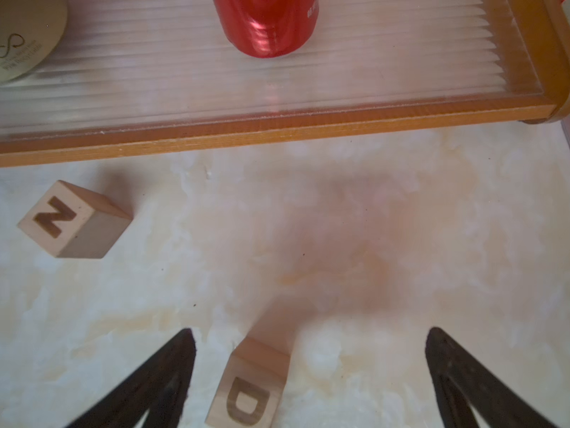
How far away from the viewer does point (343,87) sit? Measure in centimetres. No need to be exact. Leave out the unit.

17

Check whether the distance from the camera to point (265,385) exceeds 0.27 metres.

no

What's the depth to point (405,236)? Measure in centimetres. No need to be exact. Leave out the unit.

15

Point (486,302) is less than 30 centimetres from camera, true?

yes

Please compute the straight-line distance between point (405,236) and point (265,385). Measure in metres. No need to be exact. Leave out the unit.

0.12

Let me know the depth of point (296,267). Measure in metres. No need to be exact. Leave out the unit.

0.16

